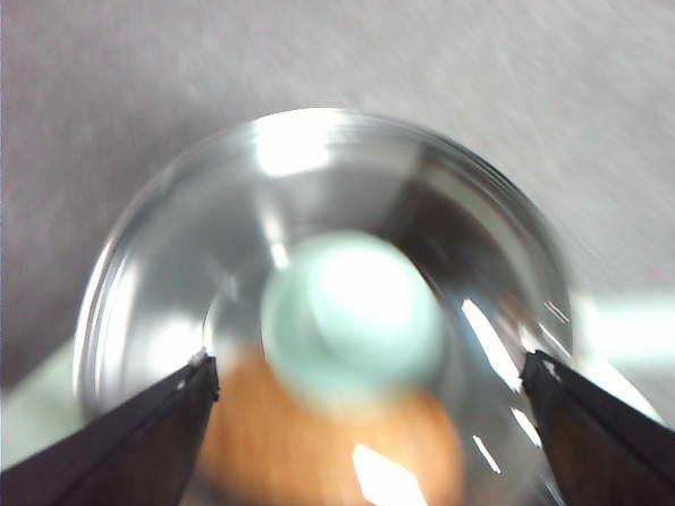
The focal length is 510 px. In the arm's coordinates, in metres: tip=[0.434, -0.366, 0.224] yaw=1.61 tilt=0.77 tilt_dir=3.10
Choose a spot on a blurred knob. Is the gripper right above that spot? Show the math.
Blurred knob: pixel (353, 318)
Spot straight below the gripper: (370, 382)
Gap right in the image ≈ -0.005 m
Gap up in the image ≈ 0.015 m
Image right, in the arm's axes = (cos(yaw), sin(yaw)) = (cos(1.61), sin(1.61)) = (-0.039, 0.999)
Image up, in the arm's axes = (-sin(yaw), cos(yaw)) = (-0.999, -0.039)
Move = gap right × image right + gap up × image up = -0.005 × (-0.039, 0.999) + 0.015 × (-0.999, -0.039) = (-0.015, -0.006) m
Target = tip + move = (0.434, -0.366) + (-0.015, -0.006) = (0.419, -0.372) m
Distance to move = √((-0.015)² + (-0.006)²) = 0.016 m
Lined up (within 0.02 m)? 0.016 < 0.02, so yes
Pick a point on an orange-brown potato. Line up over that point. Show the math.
Orange-brown potato: pixel (334, 444)
Spot straight below the gripper: (370, 382)
Gap right in the image ≈ -0.010 m
Gap up in the image ≈ -0.014 m
Image right, in the arm's axes = (cos(yaw), sin(yaw)) = (cos(1.61), sin(1.61)) = (-0.039, 0.999)
Image up, in the arm's axes = (-sin(yaw), cos(yaw)) = (-0.999, -0.039)
Move = gap right × image right + gap up × image up = -0.010 × (-0.039, 0.999) + (-0.014) × (-0.999, -0.039) = (0.014, -0.009) m
Target = tip + move = (0.434, -0.366) + (0.014, -0.009) = (0.448, -0.375) m
Distance to move = √(0.014² + (-0.009)²) = 0.017 m
Already lined up (within 0.02 m)? 0.017 < 0.02, so yes
